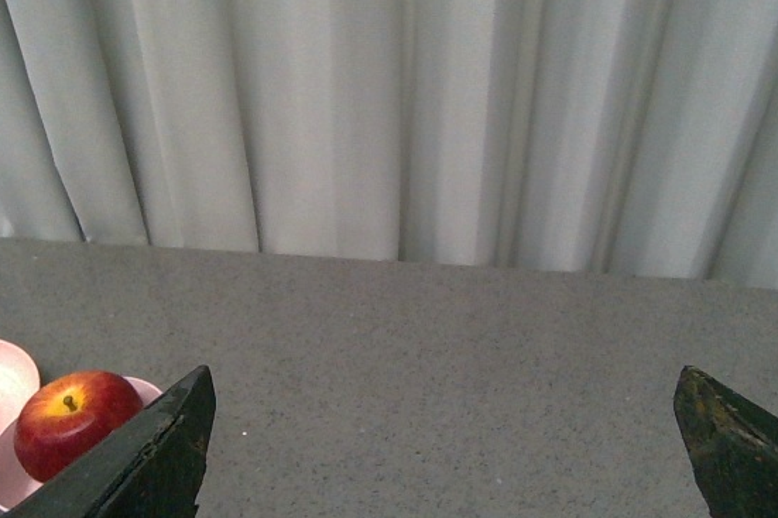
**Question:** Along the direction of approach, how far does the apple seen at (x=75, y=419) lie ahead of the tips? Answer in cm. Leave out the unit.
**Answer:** 17.2

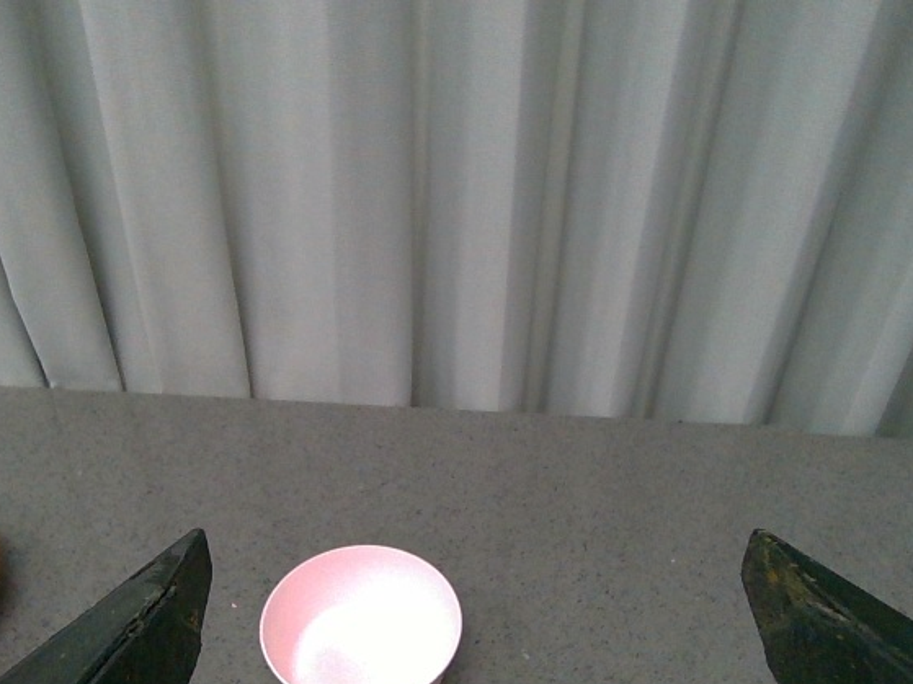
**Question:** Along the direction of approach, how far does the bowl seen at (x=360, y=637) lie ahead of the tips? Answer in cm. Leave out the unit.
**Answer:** 22.0

